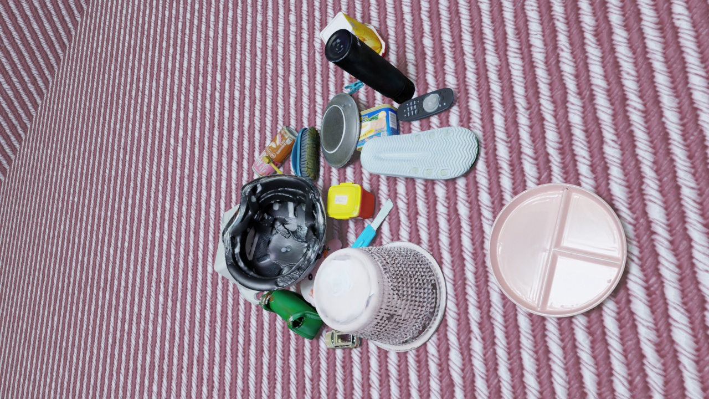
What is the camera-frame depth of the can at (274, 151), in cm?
133.7
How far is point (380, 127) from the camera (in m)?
1.121
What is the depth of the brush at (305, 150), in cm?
127.3
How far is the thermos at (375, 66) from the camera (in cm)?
107.1
